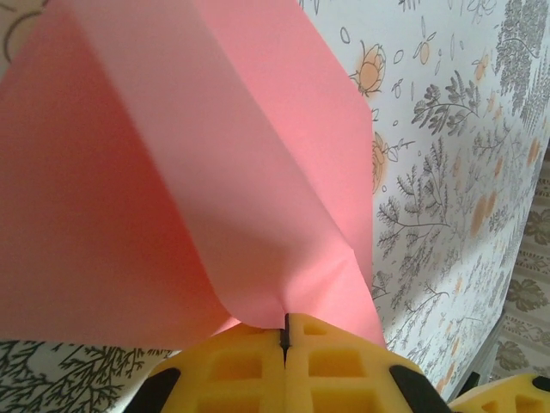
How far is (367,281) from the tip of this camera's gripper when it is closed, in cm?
8.3

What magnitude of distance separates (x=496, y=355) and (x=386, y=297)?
0.69 metres

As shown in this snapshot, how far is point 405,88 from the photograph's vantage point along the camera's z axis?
0.15 m

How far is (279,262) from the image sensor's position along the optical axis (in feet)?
0.32

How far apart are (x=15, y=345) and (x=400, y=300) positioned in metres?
0.20

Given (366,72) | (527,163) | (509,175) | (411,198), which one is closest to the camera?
(366,72)

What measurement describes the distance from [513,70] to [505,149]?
0.08 meters

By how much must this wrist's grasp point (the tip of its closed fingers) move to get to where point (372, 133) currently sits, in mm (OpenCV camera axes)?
(37, -64, 44)

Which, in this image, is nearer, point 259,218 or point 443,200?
point 259,218

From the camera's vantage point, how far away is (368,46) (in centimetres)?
12.1

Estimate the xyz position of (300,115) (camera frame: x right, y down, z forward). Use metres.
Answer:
(0.007, -0.028, 0.101)

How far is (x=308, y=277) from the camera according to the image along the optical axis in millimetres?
107

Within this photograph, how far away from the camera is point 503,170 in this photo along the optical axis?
0.34 metres

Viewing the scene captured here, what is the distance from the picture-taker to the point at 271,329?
7.9 cm

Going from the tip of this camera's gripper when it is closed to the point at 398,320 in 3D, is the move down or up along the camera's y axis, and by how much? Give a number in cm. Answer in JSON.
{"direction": "down", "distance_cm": 3.8}

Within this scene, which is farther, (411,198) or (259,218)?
(411,198)

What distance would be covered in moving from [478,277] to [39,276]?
1.367 feet

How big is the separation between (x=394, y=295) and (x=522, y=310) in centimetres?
62.1

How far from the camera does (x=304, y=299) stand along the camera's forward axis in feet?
0.35

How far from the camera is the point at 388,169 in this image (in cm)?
15.5

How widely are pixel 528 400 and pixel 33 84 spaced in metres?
0.19

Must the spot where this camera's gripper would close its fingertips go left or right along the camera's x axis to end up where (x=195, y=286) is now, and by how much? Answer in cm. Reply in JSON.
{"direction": "left", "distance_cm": 2.3}

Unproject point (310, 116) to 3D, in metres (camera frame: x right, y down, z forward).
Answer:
(0.010, -0.028, 0.105)

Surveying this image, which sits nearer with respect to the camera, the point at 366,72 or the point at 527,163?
the point at 366,72

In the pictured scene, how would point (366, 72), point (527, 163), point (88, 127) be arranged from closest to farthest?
point (88, 127), point (366, 72), point (527, 163)

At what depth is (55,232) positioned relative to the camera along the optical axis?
2.41 inches

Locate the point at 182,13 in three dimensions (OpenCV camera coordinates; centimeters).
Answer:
(-2.0, -4.0, 6.8)
